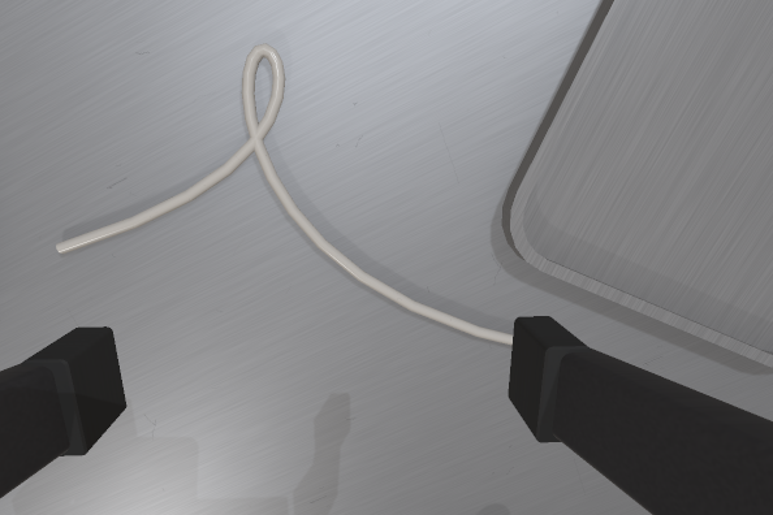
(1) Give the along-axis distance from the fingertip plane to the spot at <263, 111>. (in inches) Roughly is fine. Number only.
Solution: 5
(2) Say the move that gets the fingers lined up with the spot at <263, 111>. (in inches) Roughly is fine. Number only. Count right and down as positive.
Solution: (-1, -3)
